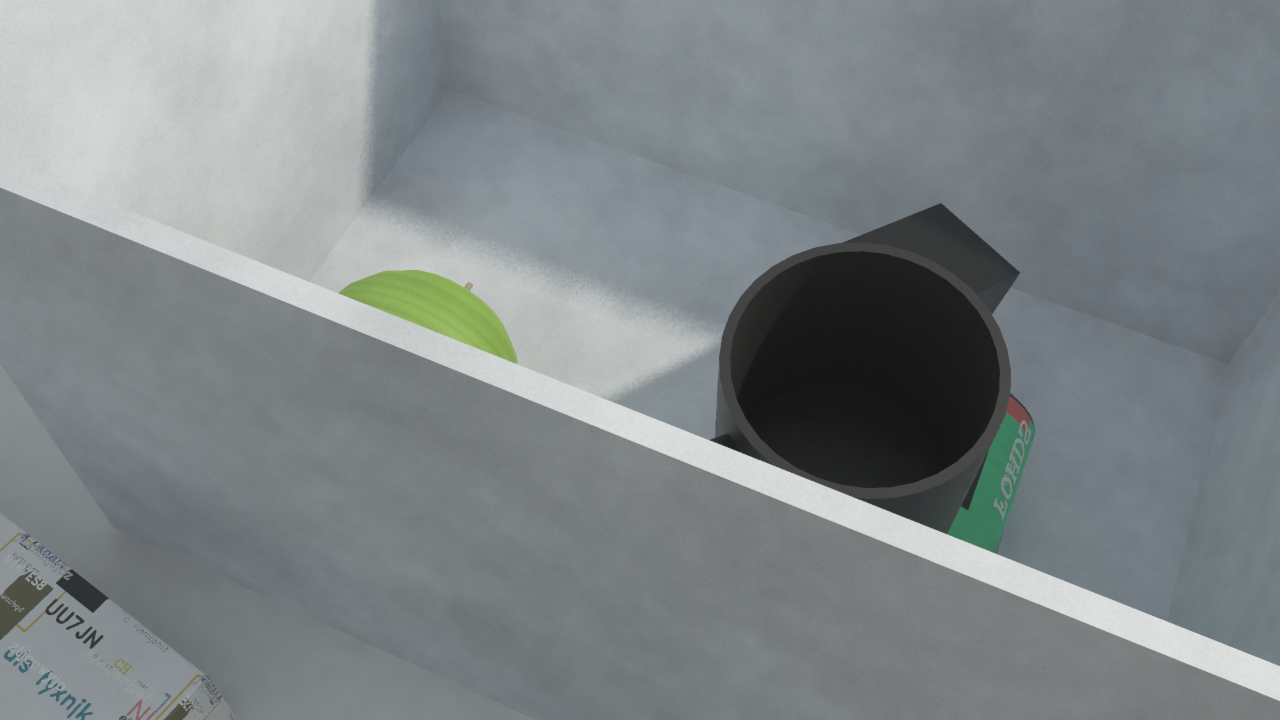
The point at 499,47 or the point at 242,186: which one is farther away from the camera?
point at 499,47
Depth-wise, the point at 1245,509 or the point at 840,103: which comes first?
point at 1245,509
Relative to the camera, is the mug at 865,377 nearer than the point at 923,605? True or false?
false
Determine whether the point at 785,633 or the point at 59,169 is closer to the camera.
point at 785,633
